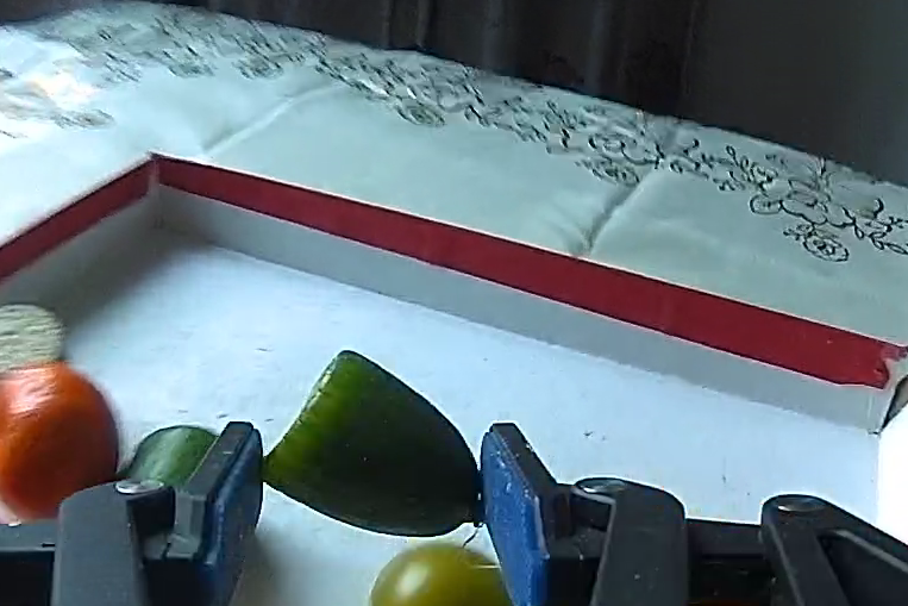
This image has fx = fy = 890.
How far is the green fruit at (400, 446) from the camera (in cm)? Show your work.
Physical span ~ 2.4 cm
Edge pixels: (347, 523), (429, 404)
Span in pixels = sqrt((429 - 347)**2 + (523 - 404)**2) = 145 px
Depth = focal length * physical span / span in pixels = 890 * 2.4 / 145 = 14.7 cm
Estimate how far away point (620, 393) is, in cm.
29.7
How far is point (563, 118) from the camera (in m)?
0.541
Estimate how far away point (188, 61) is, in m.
0.577
